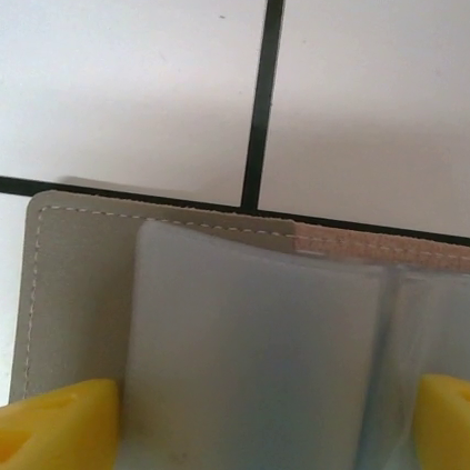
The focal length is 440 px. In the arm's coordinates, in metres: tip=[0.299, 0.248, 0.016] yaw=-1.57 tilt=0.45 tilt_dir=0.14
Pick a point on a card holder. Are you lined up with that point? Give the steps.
Card holder: pixel (78, 257)
Where the gripper would land: (264, 401)
Gap right in the image ≈ -0.039 m
Gap up in the image ≈ 0.032 m
Image right, in the arm's axes = (cos(yaw), sin(yaw)) = (cos(-1.57), sin(-1.57)) = (0.001, -1.000)
Image up, in the arm's axes = (-sin(yaw), cos(yaw)) = (1.000, 0.001)
Move = gap right × image right + gap up × image up = -0.039 × (0.001, -1.000) + 0.032 × (1.000, 0.001) = (0.032, 0.039) m
New position = tip + move = (0.299, 0.248) + (0.032, 0.039) = (0.331, 0.287) m
Length of the move = √(0.032² + 0.039²) = 0.050 m
Lined up (within 0.02 m)? 0.050 ≥ 0.02, so no
